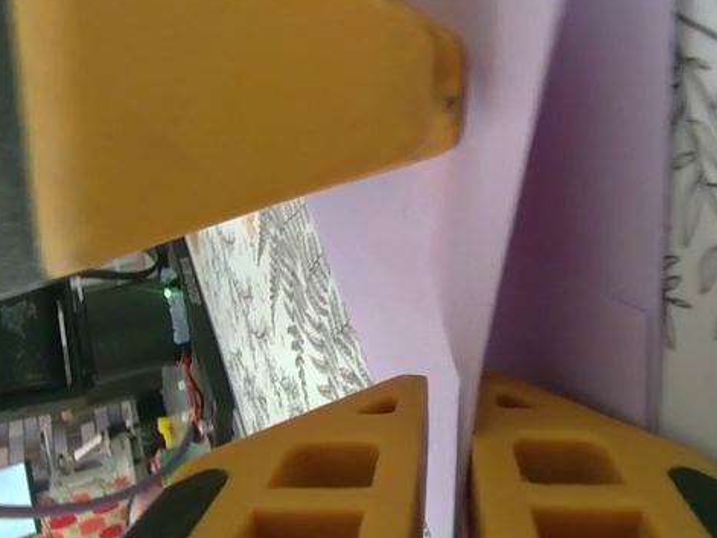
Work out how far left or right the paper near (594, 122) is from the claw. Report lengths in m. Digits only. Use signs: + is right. 0.019
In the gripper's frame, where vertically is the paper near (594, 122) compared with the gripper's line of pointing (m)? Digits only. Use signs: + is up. 0.045
